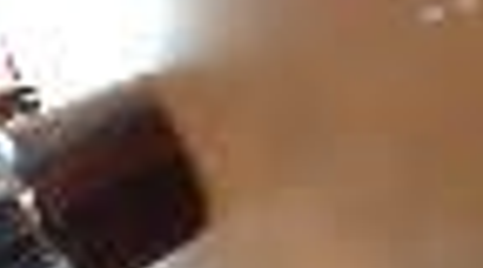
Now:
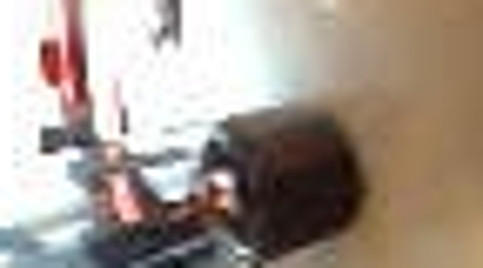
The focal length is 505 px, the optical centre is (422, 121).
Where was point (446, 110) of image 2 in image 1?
[288, 111]
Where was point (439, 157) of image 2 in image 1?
[287, 168]
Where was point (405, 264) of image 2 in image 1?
out of view
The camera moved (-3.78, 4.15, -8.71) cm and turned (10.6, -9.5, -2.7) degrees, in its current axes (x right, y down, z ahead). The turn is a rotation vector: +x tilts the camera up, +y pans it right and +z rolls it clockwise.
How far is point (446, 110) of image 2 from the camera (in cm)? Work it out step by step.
Match in image 1: (288, 111)
Lens distortion: small
Without the rotation = (288, 111) rotated by (-10.6, 9.5, 2.7) degrees = (372, 200)
Parallax in y = 200 - 110 = 90 px
Pixels from centre = 200 - 121 = 79 px
Depth = (focal length * move down - pixels from centre * move ahead) / parallax = (505 * 4.15 - 79 * (-8.71)) / 90 = (2095.75 - (-688.09)) / 90 = 2783.84 / 90 = 30.9 cm
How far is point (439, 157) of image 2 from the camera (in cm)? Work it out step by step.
Match in image 1: (287, 168)
Lens distortion: small
Without the rotation = (287, 168) rotated by (-10.6, 9.5, 2.7) degrees = (367, 258)
Parallax in y = 258 - 157 = 101 px
Pixels from centre = 258 - 121 = 137 px
Depth = (focal length * move down - pixels from centre * move ahead) / parallax = (505 * 4.15 - 137 * (-8.71)) / 101 = (2095.75 - (-1193.27)) / 101 = 3289.02 / 101 = 32.6 cm
